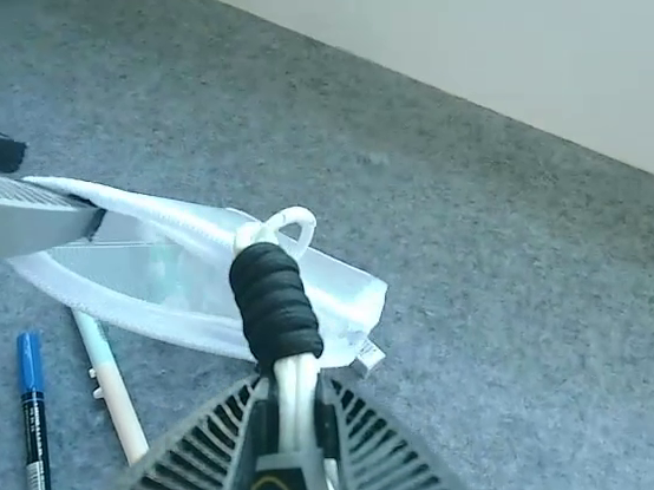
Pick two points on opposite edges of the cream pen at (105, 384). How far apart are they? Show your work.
Actual size: about 1.6 cm
Edge pixels: (95, 389), (122, 378)
Size in the image = sqrt((122 - 95)^2 + (389 - 378)^2) = 29 px
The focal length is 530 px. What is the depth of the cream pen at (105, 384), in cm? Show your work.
Depth = focal length * actual size / size in the image = 530 * 1.6 / 29 = 29.2 cm
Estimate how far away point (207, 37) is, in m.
0.496
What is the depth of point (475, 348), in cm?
35.1
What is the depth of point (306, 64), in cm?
49.1
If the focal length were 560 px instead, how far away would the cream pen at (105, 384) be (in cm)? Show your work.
Depth = focal length * actual size / size in the image = 560 * 1.6 / 29 = 30.9 cm
